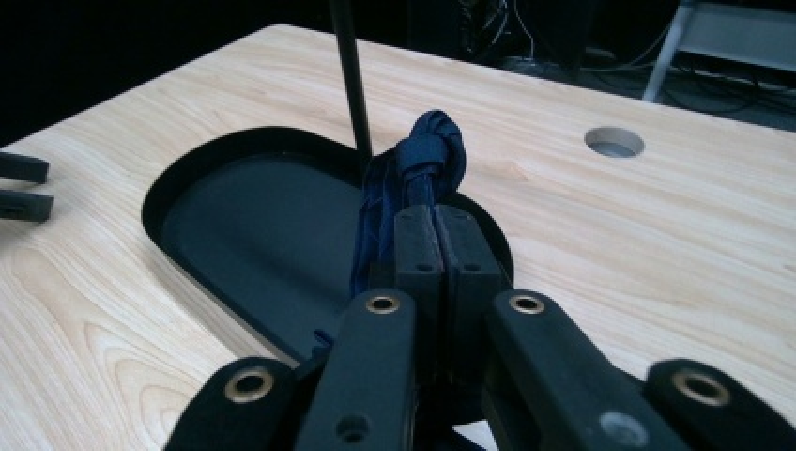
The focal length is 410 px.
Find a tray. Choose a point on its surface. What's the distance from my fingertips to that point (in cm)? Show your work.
Where the fingertips would meet: pixel (429, 249), depth ~ 11.2 cm
Tray: pixel (254, 217), depth ~ 32.8 cm
Forward = object depth - fingertip depth = 32.8 - 11.2 = 21.6 cm
Right of the fingertips ~ -12.4 cm
Down from the fingertips ~ -1.3 cm
Distance = sqrt(forward**2 + right**2 + down**2) = sqrt(21.6**2 + (-12.4)**2 + (-1.3)**2) = 24.9 cm
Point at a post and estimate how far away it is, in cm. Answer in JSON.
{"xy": [352, 76], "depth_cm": 25.8}
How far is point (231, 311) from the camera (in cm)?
23.6
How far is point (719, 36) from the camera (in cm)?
122.5
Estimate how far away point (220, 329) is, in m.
0.258
